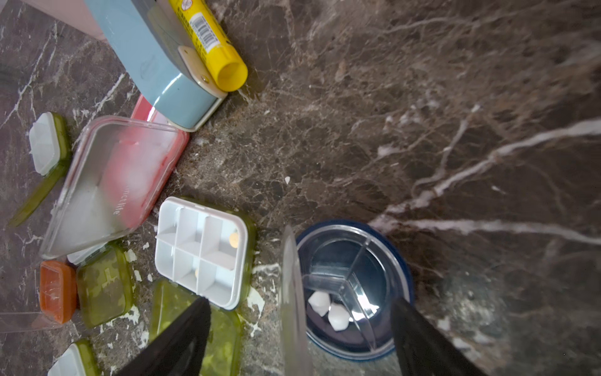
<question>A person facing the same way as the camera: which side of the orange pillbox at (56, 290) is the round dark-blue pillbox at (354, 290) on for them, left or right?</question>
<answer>right</answer>
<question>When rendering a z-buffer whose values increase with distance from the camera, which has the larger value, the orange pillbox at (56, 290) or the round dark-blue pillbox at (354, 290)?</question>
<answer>the orange pillbox</answer>
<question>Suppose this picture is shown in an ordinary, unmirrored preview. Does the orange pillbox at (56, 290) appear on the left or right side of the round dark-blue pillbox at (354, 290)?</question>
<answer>left</answer>
